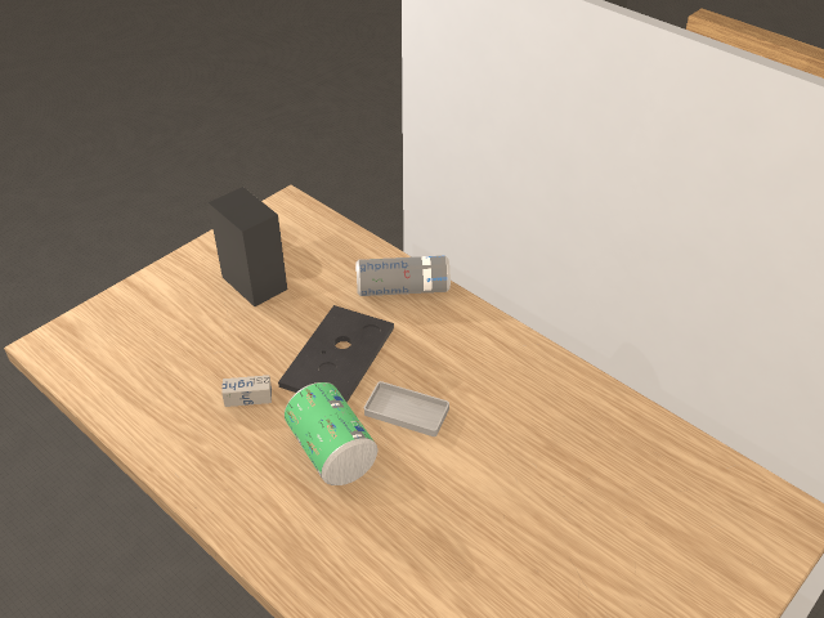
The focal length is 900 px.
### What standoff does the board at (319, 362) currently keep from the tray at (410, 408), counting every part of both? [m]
0.03

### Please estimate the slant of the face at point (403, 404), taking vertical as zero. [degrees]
90

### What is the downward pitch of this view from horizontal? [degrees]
43

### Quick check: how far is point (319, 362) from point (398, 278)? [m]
0.17

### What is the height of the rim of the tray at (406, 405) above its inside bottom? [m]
0.01

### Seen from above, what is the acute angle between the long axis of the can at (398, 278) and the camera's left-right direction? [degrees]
4

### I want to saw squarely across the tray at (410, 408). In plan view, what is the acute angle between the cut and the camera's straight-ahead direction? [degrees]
22

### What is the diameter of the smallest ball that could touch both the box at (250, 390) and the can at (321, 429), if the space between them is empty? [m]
0.06

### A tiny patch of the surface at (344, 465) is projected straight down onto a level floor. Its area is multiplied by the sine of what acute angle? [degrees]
0

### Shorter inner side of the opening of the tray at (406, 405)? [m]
0.05

